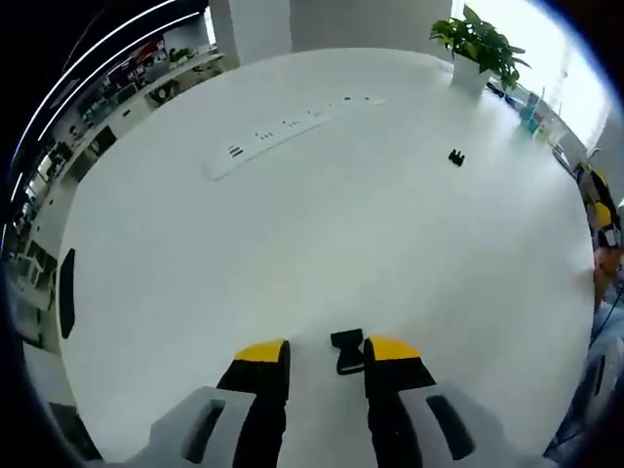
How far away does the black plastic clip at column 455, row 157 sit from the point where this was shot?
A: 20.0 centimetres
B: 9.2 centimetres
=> A
